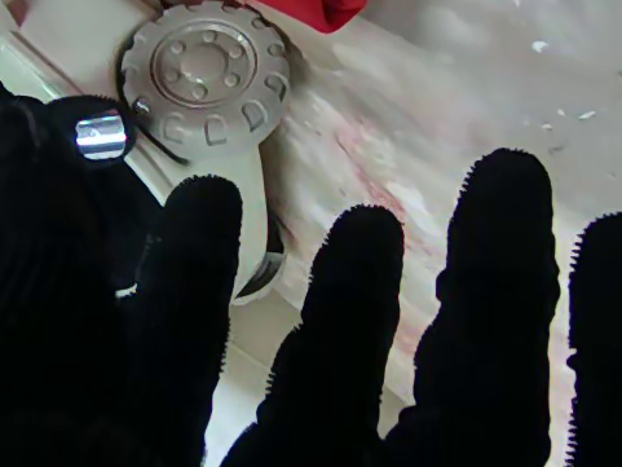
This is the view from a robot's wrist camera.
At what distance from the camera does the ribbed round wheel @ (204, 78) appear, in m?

Its depth is about 0.234m.

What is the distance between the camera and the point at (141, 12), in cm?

About 25.1cm from the camera.

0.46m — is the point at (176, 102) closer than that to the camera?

Yes.

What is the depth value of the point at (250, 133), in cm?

Roughly 23.9cm from the viewpoint.

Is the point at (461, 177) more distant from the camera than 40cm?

No.

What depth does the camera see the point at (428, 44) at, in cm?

The point at (428, 44) sits about 19.1cm away.

